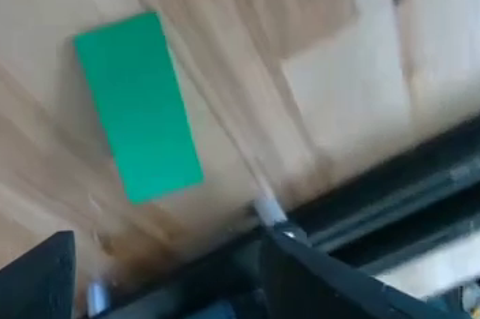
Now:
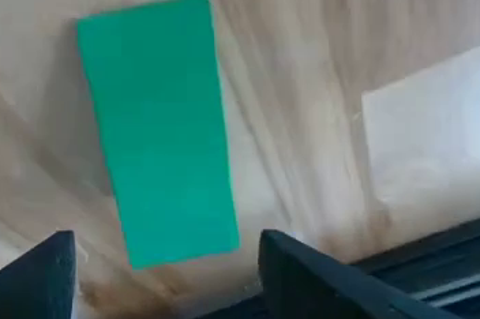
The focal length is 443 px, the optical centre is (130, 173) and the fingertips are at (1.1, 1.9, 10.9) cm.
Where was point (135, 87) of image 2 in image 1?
[116, 76]
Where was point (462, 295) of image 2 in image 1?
[407, 208]
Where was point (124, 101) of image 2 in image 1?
[111, 87]
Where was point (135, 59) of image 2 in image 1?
[113, 57]
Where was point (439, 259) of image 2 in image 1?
[379, 185]
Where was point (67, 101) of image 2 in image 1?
[75, 94]
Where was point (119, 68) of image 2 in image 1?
[104, 65]
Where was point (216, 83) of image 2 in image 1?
[168, 65]
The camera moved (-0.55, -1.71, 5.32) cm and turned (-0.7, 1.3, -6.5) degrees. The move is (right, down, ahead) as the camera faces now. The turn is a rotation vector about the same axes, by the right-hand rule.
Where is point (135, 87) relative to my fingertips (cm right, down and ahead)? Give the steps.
Match in image 1: (116, 76)
Lens distortion: small
With the camera's turn undone = (116, 76) rotated by (0.7, -1.3, 6.5) degrees = (117, 69)
Parallax in x = 117 − 135 = -18 px
Pixels from centre = 117 − 130 = -13 px
Depth = (focal length × move right − pixels from centre × move ahead) / parallax = (443 × (-0.55) − (-13) × 5.32) / (-18) = (-243.65 − (-69.16)) / (-18) = -174.49 / (-18) = 9.7 cm
Right of the camera = (x − centre x) × depth / focal length = (135 − 130) × 9.7 / 443 = 0.1 cm
Down from the camera = (y − centre y) × depth / focal length = (87 − 173) × 9.7 / 443 = -1.9 cm
Offset = (right, down, depth) − fingertips = (0.1, -1.9, 9.7) − (1.1, 1.9, 10.9) = (-1.0, -3.8, -1.2) cm
Between the fingers? no
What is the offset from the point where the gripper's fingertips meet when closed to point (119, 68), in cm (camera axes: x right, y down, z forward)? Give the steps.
Match in image 1: (104, 65)
Lens distortion: small
With the camera's turn undone = (104, 65) rotated by (0.7, -1.3, 6.5) degrees = (107, 56)
Parallax in x = 107 − 119 = -12 px
Pixels from centre = 107 − 130 = -23 px
Depth = (focal length × move right − pixels from centre × move ahead) / parallax = (443 × (-0.55) − (-23) × 5.32) / (-12) = (-243.65 − (-122.36)) / (-12) = -121.29 / (-12) = 10.1 cm
Right of the camera = (x − centre x) × depth / focal length = (119 − 130) × 10.1 / 443 = -0.3 cm
Down from the camera = (y − centre y) × depth / focal length = (68 − 173) × 10.1 / 443 = -2.4 cm
Offset = (right, down, depth) − fingertips = (-0.3, -2.4, 10.1) − (1.1, 1.9, 10.9) = (-1.4, -4.3, -0.8) cm
Between the fingers? no
